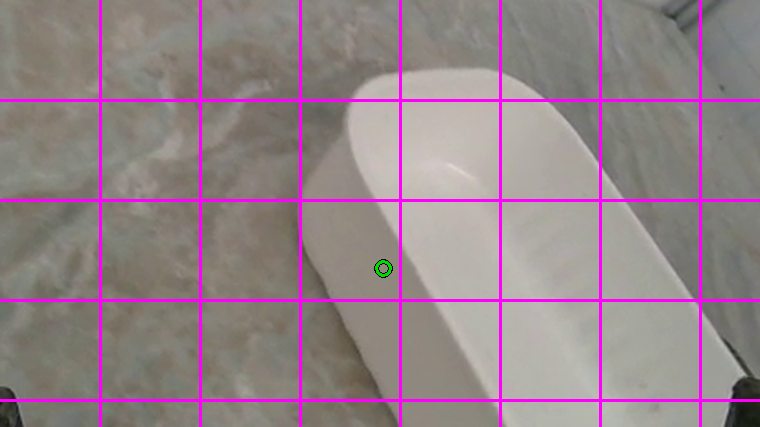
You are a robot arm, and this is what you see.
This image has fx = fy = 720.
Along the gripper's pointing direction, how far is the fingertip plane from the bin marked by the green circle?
The approach-axis offset between the TCP and the bin marked by the green circle is 15.0 cm.
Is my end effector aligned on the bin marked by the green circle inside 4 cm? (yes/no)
no
